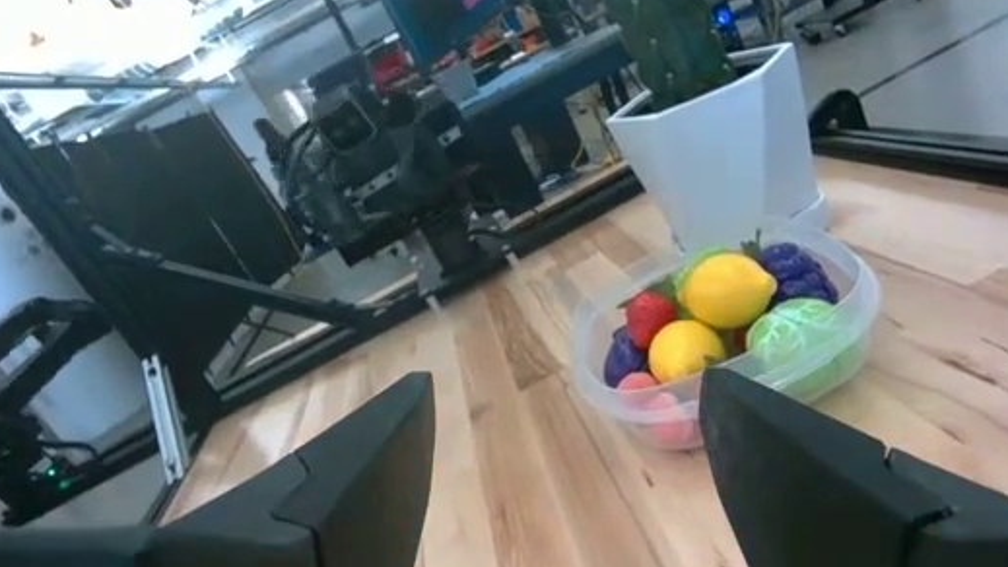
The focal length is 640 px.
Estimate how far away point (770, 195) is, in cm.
46.1
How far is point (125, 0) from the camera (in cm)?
410.5
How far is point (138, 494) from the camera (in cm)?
67.4
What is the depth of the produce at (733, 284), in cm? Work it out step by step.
Real size ≈ 4.5 cm
Endpoints: (699, 319), (757, 262)
Size in pixels = √((757 - 699)² + (319 - 262)²) = 81 px
Distance from the camera = focal length × real size / size in pixels = 640 × 4.5 / 81 = 35.6 cm
